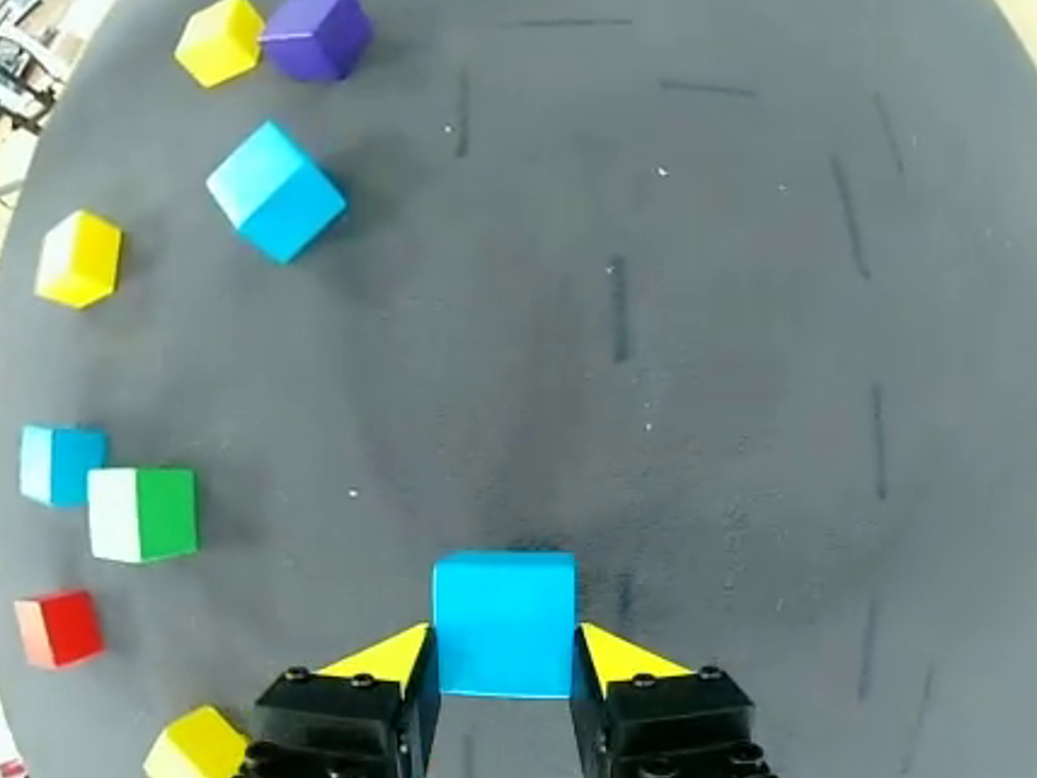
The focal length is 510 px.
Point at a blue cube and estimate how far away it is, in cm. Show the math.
Position in the image: (502, 607)
Opposite edges: (432, 625), (575, 625)
Apparent span = 575 - 432 = 143 px
True span ≈ 3.0 cm
Distance from the camera = focal length * true span / apparent span = 510 * 3.0 / 143 = 10.7 cm
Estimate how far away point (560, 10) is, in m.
0.147
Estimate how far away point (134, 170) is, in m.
0.168
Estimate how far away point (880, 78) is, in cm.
13.0
